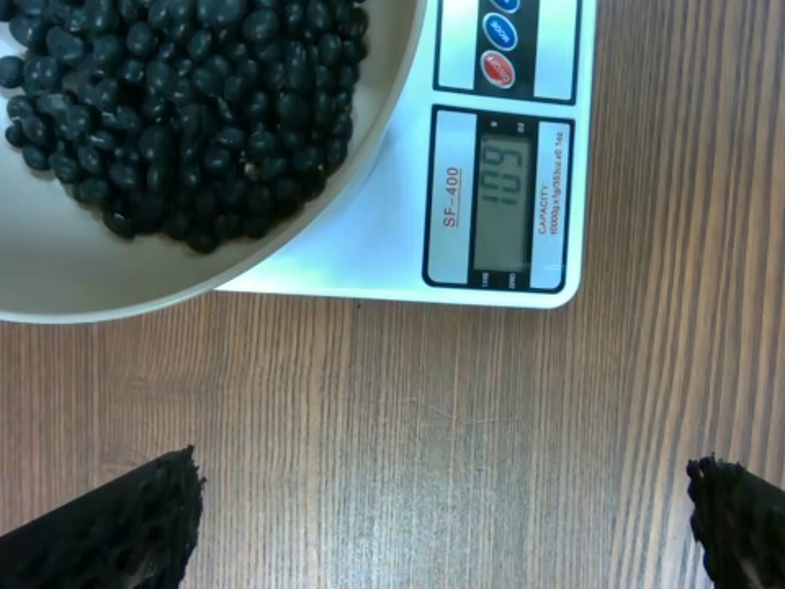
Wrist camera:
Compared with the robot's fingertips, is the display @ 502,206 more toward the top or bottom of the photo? Top
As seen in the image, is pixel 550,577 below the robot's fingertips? Yes
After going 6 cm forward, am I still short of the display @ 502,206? Yes
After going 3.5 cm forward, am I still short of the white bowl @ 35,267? Yes
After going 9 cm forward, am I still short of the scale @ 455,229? Yes
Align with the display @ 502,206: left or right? Right
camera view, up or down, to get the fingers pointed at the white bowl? Up
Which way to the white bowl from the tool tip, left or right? Left
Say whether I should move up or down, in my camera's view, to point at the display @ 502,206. Up
